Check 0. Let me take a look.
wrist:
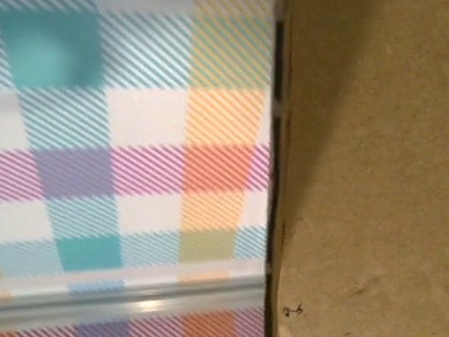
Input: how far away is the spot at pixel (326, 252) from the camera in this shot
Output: approx. 95 mm
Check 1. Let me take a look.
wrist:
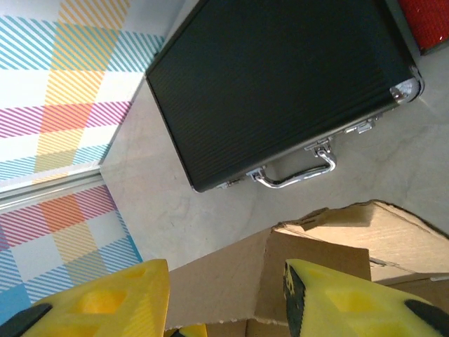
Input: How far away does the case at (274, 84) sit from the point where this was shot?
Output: approx. 274 mm
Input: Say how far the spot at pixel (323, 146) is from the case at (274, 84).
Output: approx. 84 mm
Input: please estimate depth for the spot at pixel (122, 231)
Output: approx. 810 mm
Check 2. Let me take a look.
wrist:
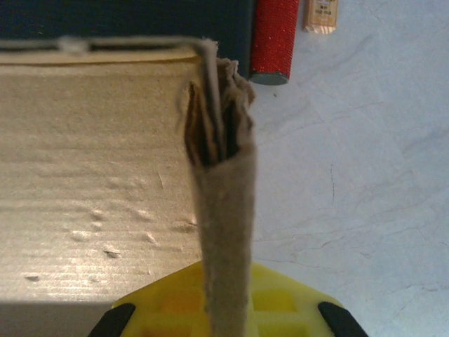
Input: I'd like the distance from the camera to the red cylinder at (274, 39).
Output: approx. 238 mm
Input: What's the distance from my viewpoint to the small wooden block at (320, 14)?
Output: approx. 263 mm
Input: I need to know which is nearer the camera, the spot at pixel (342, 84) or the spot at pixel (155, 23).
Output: the spot at pixel (155, 23)
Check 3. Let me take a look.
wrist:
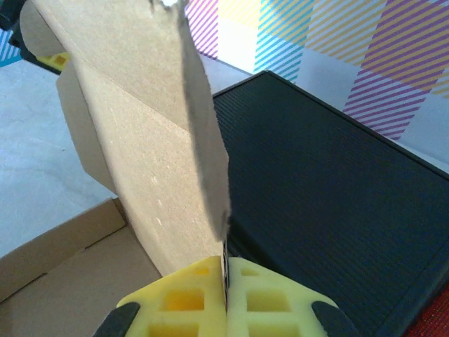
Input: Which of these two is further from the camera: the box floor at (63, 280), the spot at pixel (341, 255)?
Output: the box floor at (63, 280)
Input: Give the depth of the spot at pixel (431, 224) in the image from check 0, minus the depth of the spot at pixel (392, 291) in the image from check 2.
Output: -208 mm
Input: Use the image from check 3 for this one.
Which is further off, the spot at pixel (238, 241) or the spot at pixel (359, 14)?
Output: the spot at pixel (359, 14)
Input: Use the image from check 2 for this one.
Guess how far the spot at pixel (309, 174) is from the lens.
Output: approx. 288 mm
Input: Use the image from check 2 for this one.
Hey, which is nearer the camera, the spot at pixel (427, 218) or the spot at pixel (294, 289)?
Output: the spot at pixel (294, 289)
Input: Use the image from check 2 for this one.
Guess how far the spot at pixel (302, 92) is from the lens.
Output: approx. 281 mm
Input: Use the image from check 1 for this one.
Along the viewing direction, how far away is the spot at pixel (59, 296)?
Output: approx. 68 mm
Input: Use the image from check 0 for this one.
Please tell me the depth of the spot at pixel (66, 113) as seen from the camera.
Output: approx. 575 mm
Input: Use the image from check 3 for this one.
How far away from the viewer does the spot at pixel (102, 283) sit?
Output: approx. 257 mm
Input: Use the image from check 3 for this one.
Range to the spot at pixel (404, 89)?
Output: approx. 347 mm
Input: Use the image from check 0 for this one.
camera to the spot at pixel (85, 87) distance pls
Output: approx. 554 mm
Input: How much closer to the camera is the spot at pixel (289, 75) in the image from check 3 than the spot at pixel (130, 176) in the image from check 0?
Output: 208 mm
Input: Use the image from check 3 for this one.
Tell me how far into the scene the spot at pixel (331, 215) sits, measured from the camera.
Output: approx. 236 mm
